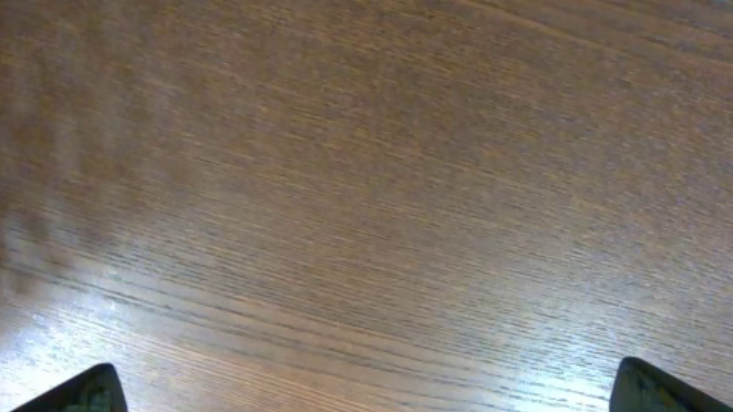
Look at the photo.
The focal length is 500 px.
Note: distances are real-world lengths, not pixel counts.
- Please compute the straight-line distance between point <195, 69> and point <551, 307>.
- 168 millimetres
- Camera distance of point <458, 62>?
- 173 millimetres
- Find the depth of point <195, 69>.
- 188 millimetres
- More than 500 millimetres between the camera and point <48, 152>? Write 1 for yes and 0 for no.
- 0
- How far do you reckon point <571, 323> is from point <48, 152>?
- 230 millimetres
- How far off is point <458, 62> from point <216, 147>?
- 98 millimetres
